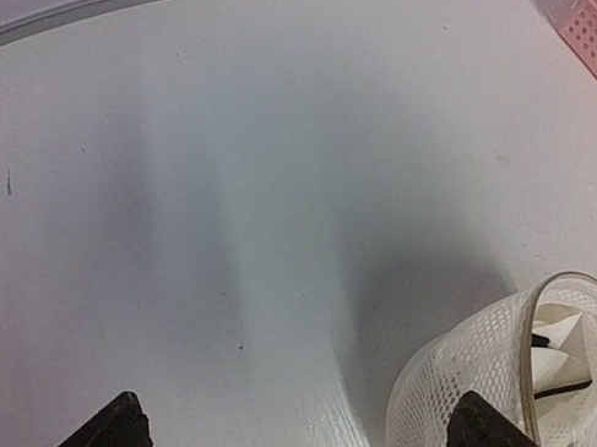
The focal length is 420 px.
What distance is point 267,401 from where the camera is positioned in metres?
0.298

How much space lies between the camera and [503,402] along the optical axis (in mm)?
168

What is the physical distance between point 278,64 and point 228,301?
0.228 m

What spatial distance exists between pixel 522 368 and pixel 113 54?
432 mm

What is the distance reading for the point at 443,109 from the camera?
1.271 ft

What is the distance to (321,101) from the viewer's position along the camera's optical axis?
1.237ft

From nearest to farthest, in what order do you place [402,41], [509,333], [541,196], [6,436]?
[509,333] < [6,436] < [541,196] < [402,41]

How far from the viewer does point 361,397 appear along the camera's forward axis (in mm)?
304

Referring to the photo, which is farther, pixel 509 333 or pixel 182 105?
pixel 182 105

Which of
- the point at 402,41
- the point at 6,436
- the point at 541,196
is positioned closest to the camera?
the point at 6,436

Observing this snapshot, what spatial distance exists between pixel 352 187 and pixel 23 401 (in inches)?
13.28

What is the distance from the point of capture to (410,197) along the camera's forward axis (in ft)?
1.169

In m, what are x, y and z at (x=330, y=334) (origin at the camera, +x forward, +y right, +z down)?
(0.317, 0.025, 0.087)

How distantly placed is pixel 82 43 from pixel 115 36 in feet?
0.126

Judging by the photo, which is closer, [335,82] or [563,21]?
[335,82]

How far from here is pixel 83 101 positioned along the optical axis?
358 millimetres

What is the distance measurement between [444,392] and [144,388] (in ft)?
0.715

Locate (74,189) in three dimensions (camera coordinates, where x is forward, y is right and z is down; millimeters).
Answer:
(332, -198, -29)

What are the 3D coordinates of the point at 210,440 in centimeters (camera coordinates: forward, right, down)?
(28.5, -6.7, 16.5)

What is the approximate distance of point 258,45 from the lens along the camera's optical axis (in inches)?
15.37

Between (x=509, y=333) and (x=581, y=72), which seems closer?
(x=509, y=333)

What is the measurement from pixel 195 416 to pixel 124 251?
14.3 centimetres

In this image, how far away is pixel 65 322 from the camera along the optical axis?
0.982 ft
